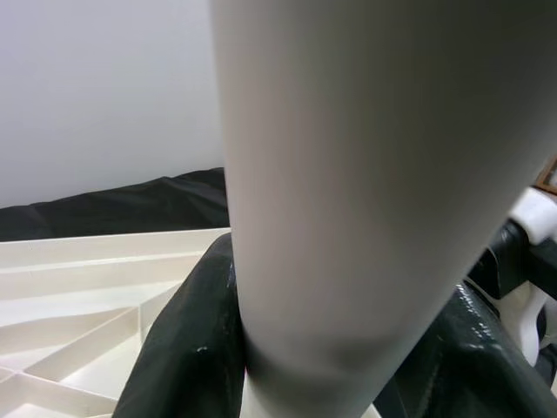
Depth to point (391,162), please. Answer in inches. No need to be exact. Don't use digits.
two inches

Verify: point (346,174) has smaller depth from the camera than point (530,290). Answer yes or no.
yes

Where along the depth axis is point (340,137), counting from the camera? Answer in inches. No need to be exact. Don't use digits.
two inches

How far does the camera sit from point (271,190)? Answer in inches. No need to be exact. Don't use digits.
two inches

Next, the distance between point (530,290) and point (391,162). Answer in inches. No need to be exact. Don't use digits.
five inches

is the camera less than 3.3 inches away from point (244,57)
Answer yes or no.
yes

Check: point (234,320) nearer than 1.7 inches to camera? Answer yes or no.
no

